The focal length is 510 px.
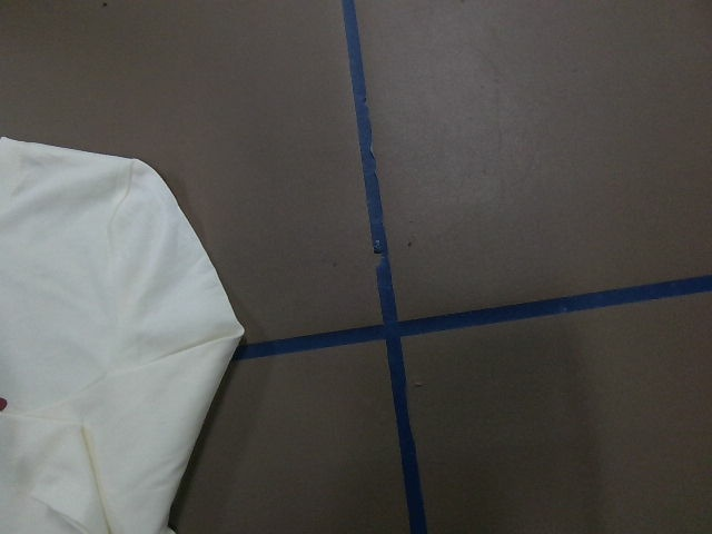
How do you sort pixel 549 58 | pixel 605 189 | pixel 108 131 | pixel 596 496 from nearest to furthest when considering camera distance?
pixel 596 496 → pixel 605 189 → pixel 549 58 → pixel 108 131

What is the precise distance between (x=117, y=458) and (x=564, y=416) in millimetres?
296

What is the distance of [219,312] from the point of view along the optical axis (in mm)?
368

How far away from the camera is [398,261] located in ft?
1.17

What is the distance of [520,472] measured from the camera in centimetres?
31.2

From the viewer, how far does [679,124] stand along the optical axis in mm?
347

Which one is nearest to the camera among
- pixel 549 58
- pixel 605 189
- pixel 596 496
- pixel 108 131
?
pixel 596 496

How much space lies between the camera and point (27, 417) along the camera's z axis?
37.1 cm

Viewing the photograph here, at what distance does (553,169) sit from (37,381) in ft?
1.31

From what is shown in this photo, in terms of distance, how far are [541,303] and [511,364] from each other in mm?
44

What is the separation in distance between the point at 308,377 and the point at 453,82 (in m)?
0.24

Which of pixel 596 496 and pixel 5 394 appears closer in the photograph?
pixel 596 496

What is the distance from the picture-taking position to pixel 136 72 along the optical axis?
0.43m

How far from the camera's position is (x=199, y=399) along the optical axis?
34.7cm

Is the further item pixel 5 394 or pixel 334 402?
pixel 5 394

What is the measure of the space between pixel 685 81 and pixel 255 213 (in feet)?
1.04

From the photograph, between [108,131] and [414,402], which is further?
[108,131]

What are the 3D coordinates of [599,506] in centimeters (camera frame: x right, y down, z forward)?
(14.2, 14.2, 30.2)

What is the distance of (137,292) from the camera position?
1.256 feet

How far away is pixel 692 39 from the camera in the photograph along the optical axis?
14.13 inches

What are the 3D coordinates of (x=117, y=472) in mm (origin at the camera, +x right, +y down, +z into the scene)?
(-163, 140, 348)

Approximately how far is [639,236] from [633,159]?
0.176 feet

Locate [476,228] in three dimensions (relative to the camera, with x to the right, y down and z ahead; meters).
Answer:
(0.082, -0.025, 0.352)
